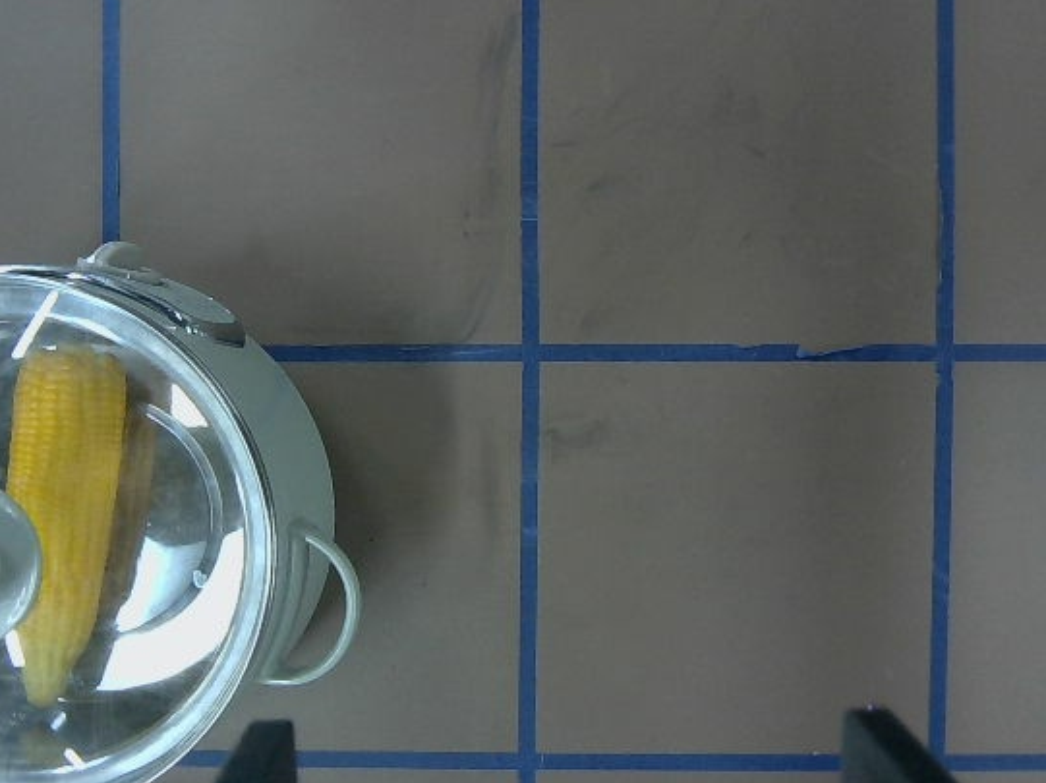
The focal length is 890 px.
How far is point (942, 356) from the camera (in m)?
0.510
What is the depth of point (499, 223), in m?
0.512
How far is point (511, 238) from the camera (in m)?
0.513
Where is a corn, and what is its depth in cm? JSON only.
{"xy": [68, 426], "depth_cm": 41.4}
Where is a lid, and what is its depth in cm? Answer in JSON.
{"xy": [72, 513], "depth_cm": 40.9}
